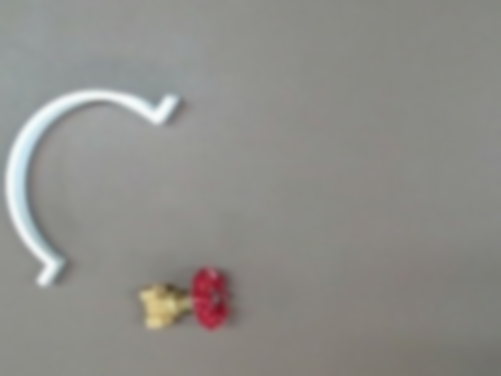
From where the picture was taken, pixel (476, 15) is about 59.6 cm away.
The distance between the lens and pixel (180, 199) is 62.3 cm.
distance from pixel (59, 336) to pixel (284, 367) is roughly 20.6 cm
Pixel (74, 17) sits 62.5 cm from the camera.
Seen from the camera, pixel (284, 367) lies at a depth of 62.1 cm.
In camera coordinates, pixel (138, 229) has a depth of 62.7 cm.
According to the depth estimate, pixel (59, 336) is 63.8 cm from the camera.
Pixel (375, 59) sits 60.4 cm from the camera.
